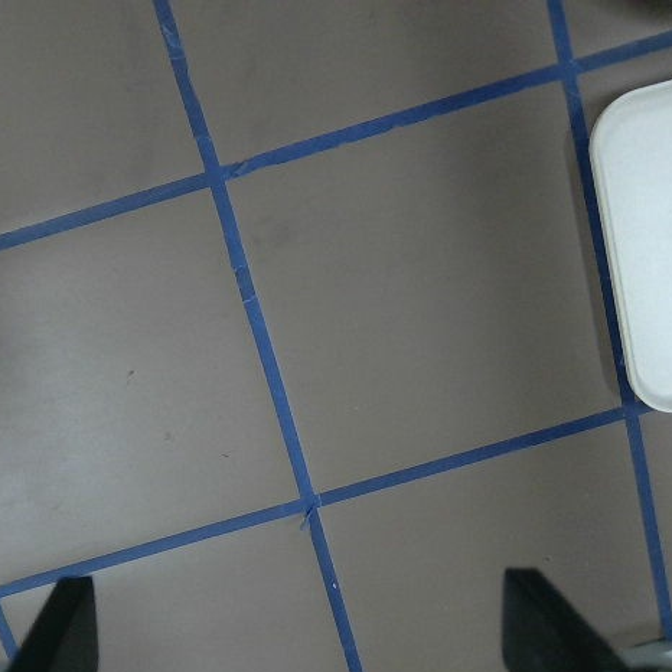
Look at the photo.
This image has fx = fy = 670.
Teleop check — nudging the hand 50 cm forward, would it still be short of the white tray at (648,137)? no
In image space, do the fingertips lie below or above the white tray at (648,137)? below
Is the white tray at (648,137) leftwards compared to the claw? no
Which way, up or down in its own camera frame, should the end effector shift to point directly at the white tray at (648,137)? up
